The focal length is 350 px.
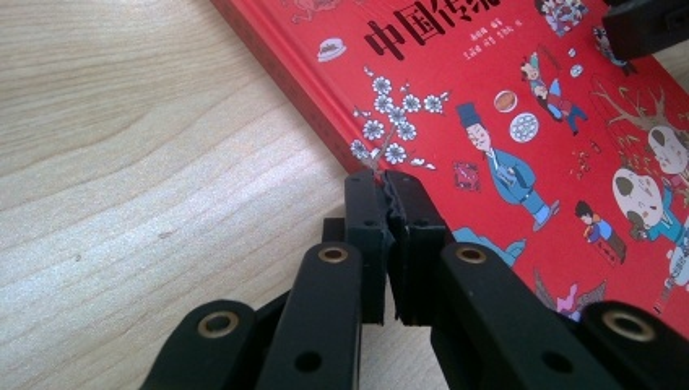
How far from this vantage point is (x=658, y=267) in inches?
4.88

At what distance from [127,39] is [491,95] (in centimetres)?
12.1

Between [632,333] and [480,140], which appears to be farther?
[480,140]

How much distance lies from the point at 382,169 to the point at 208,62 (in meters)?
0.067

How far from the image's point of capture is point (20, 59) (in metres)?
0.096

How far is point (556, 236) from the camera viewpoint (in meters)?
0.112

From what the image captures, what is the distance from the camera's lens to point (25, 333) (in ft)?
0.257

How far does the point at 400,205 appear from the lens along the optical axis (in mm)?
80

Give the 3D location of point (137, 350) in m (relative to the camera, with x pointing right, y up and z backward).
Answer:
(-0.050, -0.037, -0.084)

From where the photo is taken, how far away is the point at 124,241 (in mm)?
90

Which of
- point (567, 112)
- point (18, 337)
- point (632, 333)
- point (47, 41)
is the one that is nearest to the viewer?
point (632, 333)

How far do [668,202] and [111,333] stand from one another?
0.648ft

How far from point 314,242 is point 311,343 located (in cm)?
5.7

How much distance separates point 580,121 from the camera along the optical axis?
14.0 centimetres

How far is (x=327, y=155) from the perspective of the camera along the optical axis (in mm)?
117

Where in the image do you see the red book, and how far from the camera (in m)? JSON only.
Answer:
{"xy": [504, 98], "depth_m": 0.128}

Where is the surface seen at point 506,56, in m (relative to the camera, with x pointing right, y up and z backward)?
(0.063, 0.054, -0.137)

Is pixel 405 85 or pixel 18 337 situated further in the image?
pixel 405 85
